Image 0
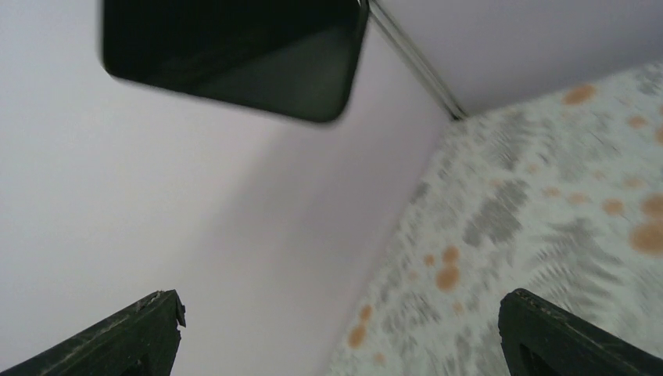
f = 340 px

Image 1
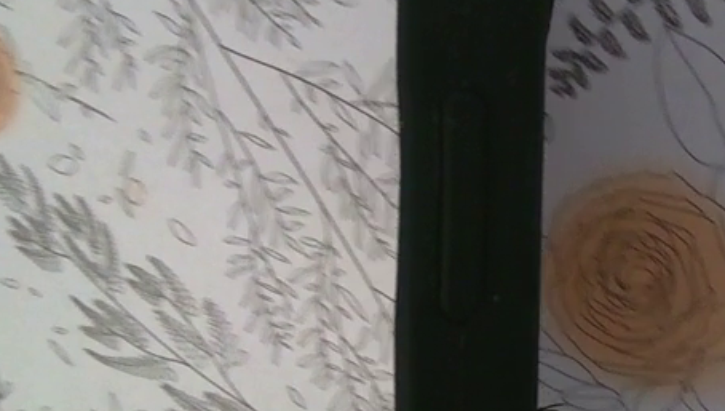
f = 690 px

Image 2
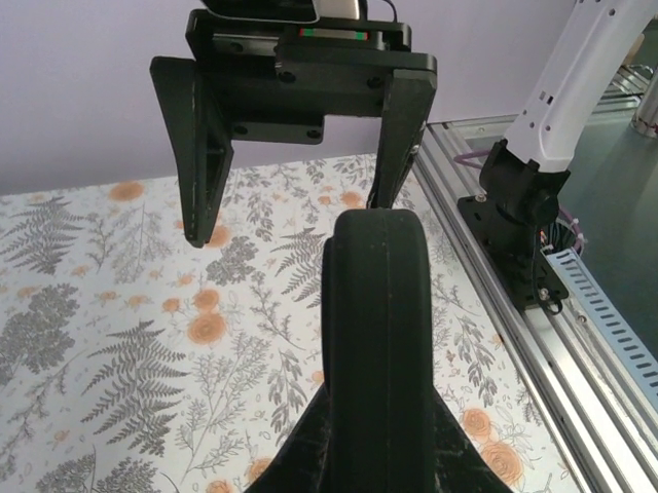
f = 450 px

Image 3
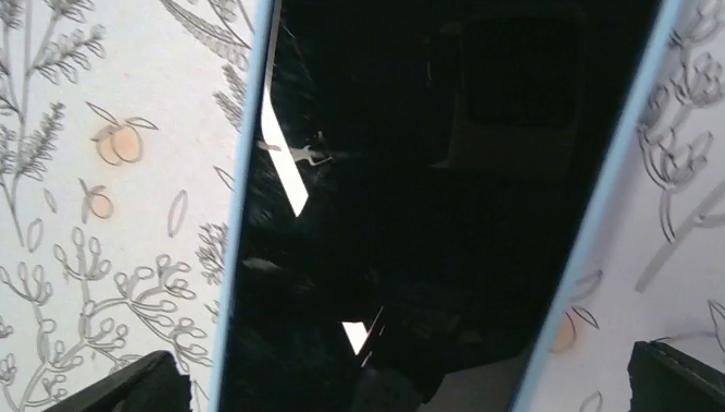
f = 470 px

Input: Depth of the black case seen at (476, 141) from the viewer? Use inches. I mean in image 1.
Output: 2.1
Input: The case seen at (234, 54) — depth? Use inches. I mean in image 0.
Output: 7.4
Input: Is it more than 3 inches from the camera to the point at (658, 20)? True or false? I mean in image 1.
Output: True.
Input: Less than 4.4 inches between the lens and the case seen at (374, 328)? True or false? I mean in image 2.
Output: True.
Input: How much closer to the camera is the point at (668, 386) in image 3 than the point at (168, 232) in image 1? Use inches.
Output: 3.7
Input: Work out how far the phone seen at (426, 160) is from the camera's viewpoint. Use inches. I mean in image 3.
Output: 4.1
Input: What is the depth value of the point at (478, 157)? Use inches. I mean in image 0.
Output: 24.6
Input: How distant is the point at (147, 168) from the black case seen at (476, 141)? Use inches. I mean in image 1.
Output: 5.2
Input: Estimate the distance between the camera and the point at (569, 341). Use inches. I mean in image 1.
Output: 5.0
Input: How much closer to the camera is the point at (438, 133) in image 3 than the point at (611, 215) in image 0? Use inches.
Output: 11.1
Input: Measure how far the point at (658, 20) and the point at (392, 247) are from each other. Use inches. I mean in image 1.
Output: 2.7
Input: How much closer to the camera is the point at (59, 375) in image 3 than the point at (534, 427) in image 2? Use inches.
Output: 10.2
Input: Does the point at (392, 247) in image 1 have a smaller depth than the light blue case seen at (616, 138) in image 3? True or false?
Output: False.
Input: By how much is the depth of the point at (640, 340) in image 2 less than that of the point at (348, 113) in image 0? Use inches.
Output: 6.6
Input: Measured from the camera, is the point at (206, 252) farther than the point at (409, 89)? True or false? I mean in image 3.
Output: True.
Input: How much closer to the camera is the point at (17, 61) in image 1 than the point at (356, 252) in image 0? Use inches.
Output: 16.9
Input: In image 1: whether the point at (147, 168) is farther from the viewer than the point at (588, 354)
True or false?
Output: True.
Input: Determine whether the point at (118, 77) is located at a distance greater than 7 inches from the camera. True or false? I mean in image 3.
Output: False.
